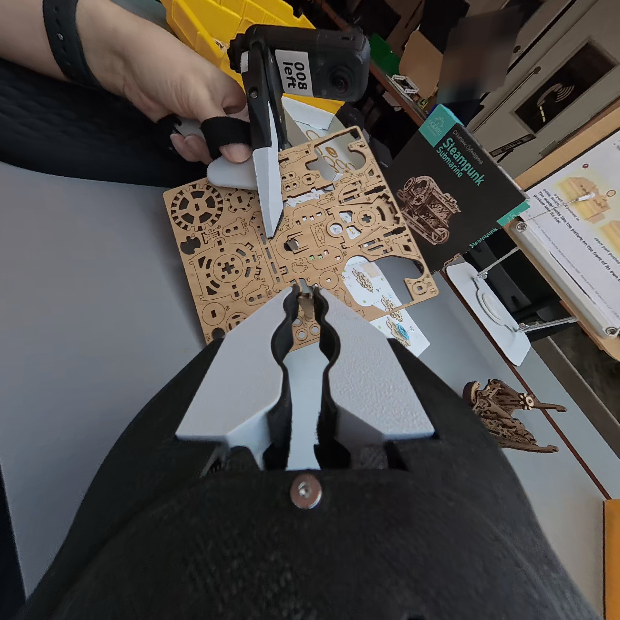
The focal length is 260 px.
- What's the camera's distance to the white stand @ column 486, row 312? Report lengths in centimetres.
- 52.0 centimetres
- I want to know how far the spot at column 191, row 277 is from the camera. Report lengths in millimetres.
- 207 millimetres
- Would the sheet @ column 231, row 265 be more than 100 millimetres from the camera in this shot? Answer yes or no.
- yes
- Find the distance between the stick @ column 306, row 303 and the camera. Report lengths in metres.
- 0.167 metres
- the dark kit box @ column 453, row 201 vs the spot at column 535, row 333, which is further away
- the spot at column 535, row 333
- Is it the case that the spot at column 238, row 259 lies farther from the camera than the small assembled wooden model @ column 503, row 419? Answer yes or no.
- no
